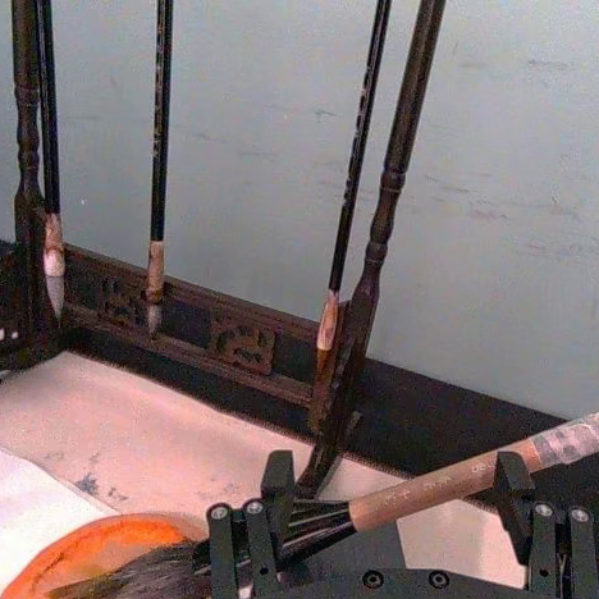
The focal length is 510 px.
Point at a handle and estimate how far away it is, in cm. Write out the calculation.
Pixel: (563, 444)
Opposite edges: (479, 455), (490, 485)
Span in pixels = sqrt((490 - 479)**2 + (485 - 455)**2) = 32 px
Actual span ~ 1.3 cm
Depth = focal length * actual span / span in pixels = 510 * 1.3 / 32 = 20.7 cm
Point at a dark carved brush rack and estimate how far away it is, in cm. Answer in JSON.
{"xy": [256, 346], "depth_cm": 33.5}
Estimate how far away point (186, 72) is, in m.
0.477
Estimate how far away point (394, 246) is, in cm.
47.2
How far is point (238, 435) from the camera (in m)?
0.367
